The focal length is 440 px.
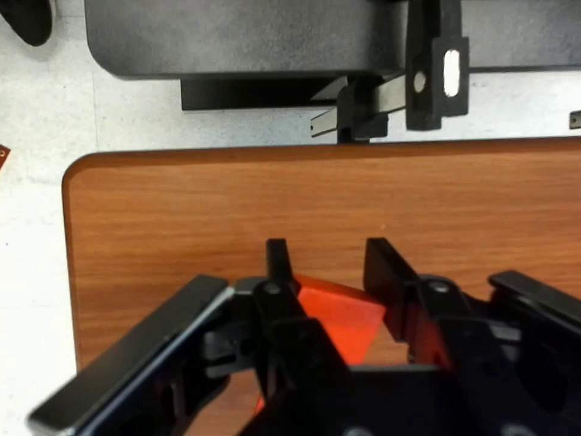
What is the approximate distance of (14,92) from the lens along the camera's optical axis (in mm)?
849

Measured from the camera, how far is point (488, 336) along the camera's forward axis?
0.327 ft

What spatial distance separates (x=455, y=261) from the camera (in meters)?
0.242

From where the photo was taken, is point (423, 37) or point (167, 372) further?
point (423, 37)

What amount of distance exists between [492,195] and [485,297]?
0.055 m

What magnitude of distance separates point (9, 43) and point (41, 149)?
0.210 metres

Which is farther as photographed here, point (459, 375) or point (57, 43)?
point (57, 43)

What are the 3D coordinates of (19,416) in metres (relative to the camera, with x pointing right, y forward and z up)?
(-0.603, 0.949, -0.444)

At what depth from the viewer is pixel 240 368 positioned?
12.5 cm

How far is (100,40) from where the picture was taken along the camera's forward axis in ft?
0.680

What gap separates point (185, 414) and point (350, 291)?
0.073m

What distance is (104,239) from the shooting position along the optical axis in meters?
0.213

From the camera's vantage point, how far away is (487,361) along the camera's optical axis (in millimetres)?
92

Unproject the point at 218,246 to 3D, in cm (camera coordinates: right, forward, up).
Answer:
(-3.7, 22.2, -1.4)

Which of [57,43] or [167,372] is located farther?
[57,43]

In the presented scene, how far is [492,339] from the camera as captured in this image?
98 millimetres

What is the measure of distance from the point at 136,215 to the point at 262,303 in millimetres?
121

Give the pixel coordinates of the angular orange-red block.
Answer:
(346,318)
